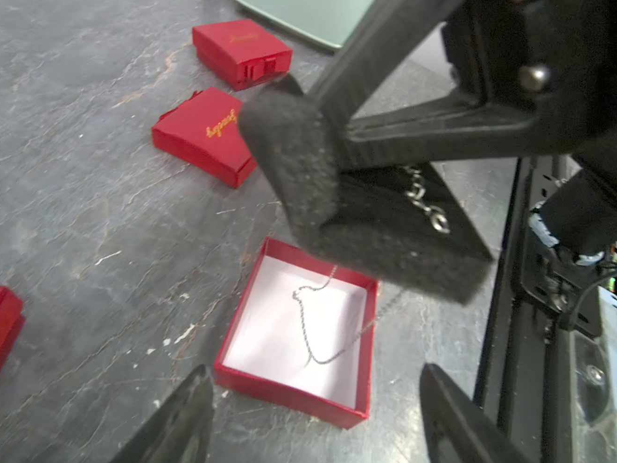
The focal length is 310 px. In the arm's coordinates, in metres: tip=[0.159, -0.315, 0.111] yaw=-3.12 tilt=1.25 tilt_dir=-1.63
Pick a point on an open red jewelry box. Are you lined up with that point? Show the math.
Open red jewelry box: pixel (291, 395)
Going straight down, the gripper lands at: (269, 440)
Error right in the picture: about 0.008 m
Error up in the picture: about 0.016 m
Picture right, in the arm's axes = (cos(yaw), sin(yaw)) = (cos(-3.12), sin(-3.12)) = (-1.000, -0.022)
Picture up, in the arm's axes = (-sin(yaw), cos(yaw)) = (0.022, -1.000)
Move = error right * picture right + error up * picture up = 0.008 * (-1.000, -0.022) + 0.016 * (0.022, -1.000) = (-0.008, -0.016) m
New position = tip + move = (0.159, -0.315) + (-0.008, -0.016) = (0.151, -0.331) m
Distance to move = sqrt((-0.008)^2 + (-0.016)^2) = 0.018 m
Lined up (within 0.02 m)? 0.018 < 0.02, so yes
